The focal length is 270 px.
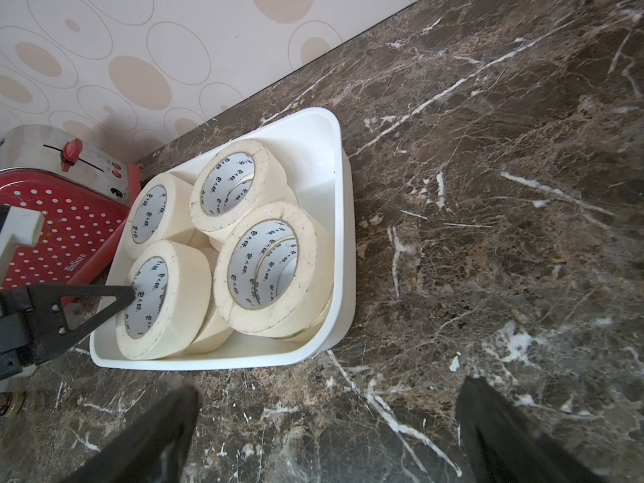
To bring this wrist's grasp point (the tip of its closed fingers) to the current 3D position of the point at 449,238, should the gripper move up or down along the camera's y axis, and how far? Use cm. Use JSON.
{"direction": "up", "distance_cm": 5.3}

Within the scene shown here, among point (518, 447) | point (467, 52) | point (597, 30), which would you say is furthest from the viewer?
point (467, 52)

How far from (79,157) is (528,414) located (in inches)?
26.36

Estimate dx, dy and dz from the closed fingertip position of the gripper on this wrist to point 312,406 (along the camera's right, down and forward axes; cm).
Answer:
(-1.2, 9.6, 16.3)

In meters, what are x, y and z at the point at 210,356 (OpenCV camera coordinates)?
(-0.119, 0.115, 0.296)

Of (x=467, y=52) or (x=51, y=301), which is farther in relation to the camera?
(x=467, y=52)

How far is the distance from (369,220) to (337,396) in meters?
0.167

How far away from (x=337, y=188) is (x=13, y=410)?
712mm

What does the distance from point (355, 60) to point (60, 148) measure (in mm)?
495

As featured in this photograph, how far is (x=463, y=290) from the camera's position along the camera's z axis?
23.1 centimetres

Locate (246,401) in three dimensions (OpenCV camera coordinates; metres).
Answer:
(-0.081, 0.160, 0.294)

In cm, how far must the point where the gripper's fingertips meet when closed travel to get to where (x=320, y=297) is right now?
12.7

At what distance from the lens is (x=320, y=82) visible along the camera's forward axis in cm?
43.1

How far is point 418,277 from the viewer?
0.253 metres

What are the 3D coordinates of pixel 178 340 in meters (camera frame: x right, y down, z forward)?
(-0.144, 0.093, 0.277)

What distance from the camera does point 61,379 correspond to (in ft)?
1.582

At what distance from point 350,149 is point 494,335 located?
0.823 feet

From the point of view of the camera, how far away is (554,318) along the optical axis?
19.5 cm

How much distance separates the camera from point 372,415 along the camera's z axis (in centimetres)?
23.1

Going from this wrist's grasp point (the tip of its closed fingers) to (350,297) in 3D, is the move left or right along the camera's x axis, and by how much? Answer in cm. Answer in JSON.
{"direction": "right", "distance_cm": 2.1}

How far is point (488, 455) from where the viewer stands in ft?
0.263

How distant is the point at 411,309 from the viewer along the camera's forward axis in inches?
9.66

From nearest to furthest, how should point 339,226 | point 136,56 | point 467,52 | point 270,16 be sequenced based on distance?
point 339,226 → point 467,52 → point 270,16 → point 136,56

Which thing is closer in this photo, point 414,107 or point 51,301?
point 51,301

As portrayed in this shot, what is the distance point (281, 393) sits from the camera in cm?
27.8

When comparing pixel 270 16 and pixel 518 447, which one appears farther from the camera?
pixel 270 16
